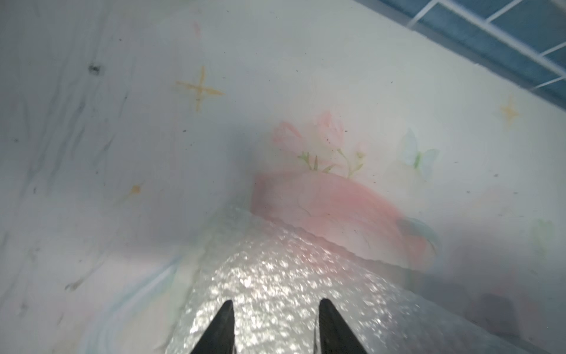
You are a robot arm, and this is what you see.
The scene depth at the bubble wrap @ 270,267 is 14.0 centimetres.
The TCP must translate sideways to align with the bubble wrap @ 270,267, by 0.6 centimetres to the left.
